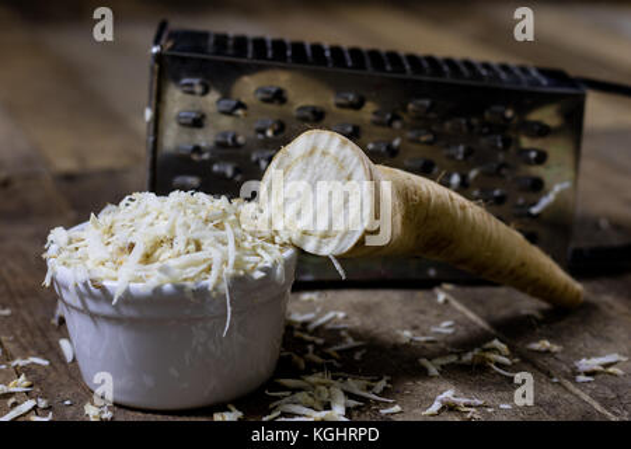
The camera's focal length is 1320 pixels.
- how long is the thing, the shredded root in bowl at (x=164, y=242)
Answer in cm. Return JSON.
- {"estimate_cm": 8.4}
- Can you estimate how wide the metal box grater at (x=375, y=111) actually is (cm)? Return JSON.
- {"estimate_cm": 10.0}
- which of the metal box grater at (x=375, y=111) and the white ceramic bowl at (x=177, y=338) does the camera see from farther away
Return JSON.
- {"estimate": "metal box grater"}
